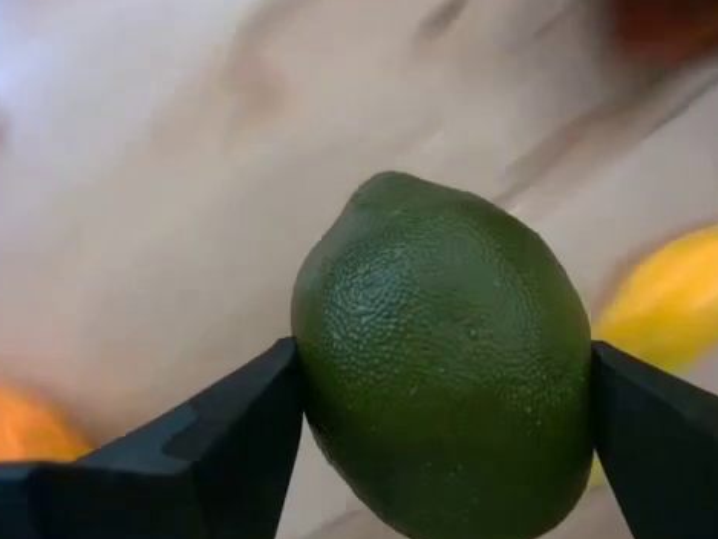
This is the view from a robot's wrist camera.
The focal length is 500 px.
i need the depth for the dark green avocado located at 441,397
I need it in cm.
8.5
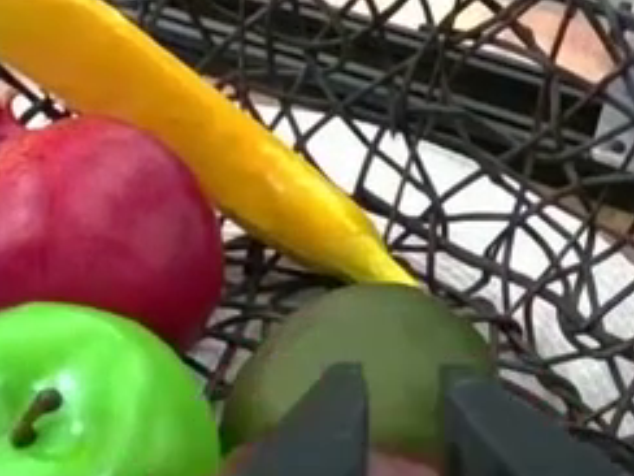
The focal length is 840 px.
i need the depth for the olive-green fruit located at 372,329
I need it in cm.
21.4
